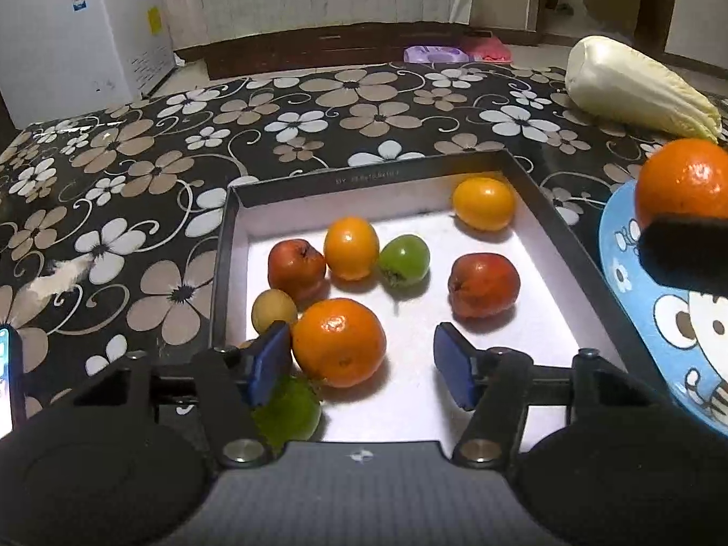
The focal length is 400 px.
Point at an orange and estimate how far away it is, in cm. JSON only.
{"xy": [338, 337], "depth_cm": 15.8}
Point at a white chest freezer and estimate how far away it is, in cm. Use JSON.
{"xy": [75, 34], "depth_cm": 120.0}
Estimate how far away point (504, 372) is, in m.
0.088
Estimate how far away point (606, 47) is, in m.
0.315
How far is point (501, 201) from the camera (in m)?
0.230
